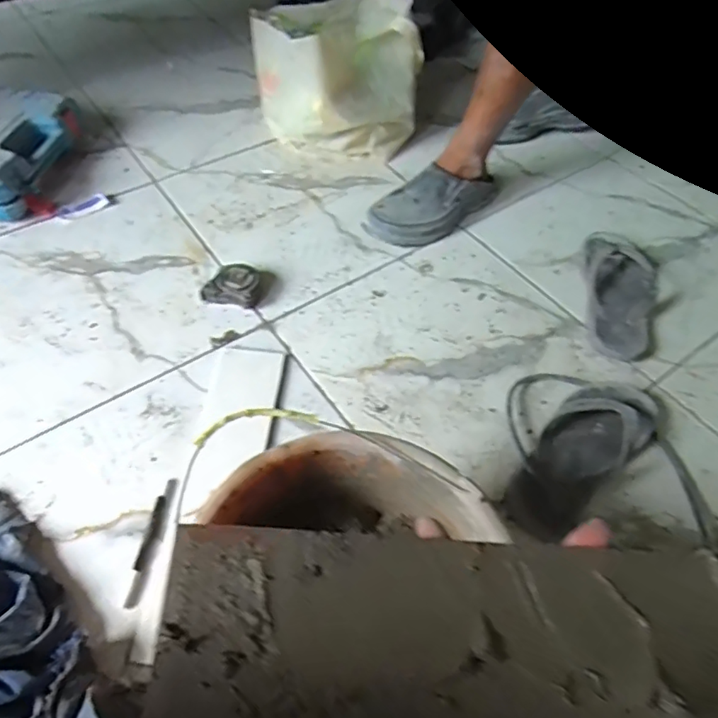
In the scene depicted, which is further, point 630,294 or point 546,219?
point 546,219

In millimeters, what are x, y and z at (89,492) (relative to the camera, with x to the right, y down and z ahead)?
(-323, 160, 641)

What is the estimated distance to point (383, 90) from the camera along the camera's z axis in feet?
3.350

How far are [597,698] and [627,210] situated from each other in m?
0.966

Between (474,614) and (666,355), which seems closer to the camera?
(474,614)

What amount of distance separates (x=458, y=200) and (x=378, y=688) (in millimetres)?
835

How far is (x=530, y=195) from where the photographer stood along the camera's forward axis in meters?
1.034

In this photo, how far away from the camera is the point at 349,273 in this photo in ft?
2.937

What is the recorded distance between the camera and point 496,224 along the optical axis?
38.86 inches

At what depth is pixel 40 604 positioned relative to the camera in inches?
21.21

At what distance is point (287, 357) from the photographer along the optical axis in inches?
30.97

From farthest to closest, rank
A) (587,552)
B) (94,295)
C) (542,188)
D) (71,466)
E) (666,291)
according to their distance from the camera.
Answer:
(542,188) > (666,291) > (94,295) > (71,466) > (587,552)

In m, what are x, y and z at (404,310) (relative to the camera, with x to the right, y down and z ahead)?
(0.071, -0.076, 0.850)

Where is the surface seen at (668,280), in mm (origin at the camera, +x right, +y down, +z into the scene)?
(523, -133, 934)

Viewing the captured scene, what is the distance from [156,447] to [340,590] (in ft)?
1.594

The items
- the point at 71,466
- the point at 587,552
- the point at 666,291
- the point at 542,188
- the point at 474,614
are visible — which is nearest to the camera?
the point at 474,614

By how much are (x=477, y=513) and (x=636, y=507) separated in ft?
1.107

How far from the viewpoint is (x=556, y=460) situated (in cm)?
69.6

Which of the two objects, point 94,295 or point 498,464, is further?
point 94,295

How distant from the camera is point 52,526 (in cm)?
61.5

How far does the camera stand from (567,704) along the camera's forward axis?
25.8cm

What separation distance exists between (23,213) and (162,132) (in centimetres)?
32.5

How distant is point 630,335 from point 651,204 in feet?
1.220
